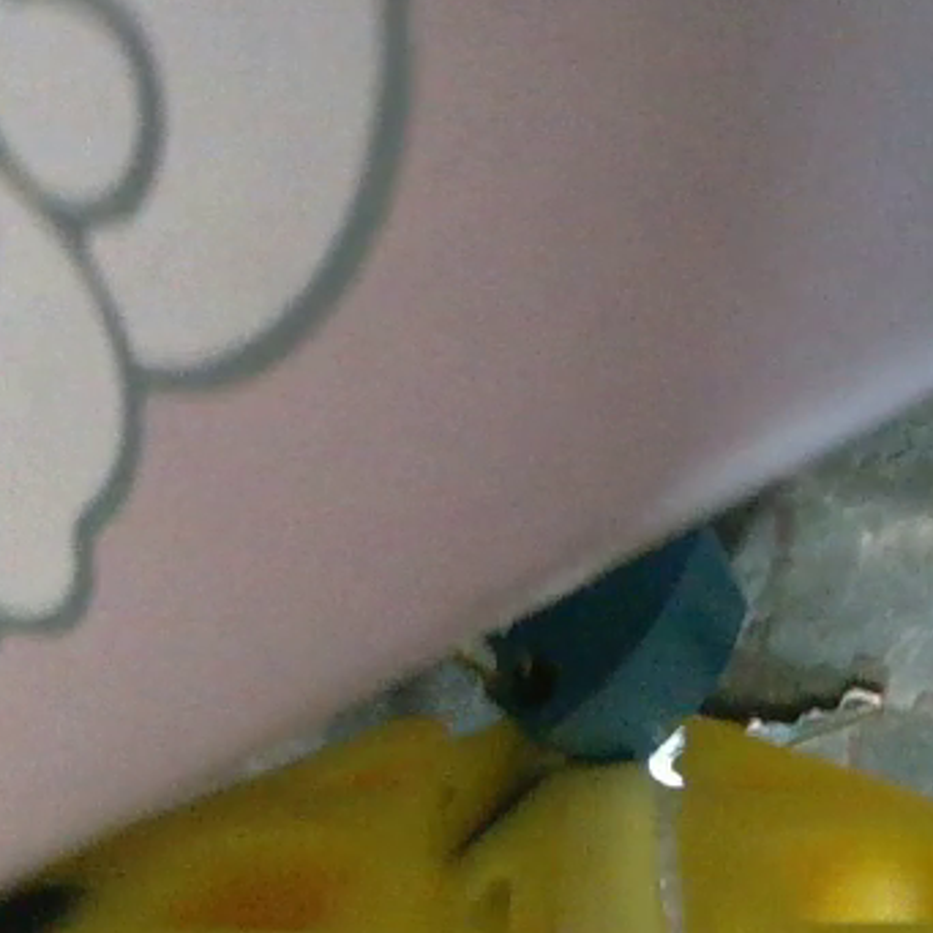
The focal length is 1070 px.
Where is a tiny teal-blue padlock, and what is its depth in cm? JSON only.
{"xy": [626, 647], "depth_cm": 9.1}
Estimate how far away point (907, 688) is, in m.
0.12
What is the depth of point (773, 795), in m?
0.08
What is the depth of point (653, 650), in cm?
9.2
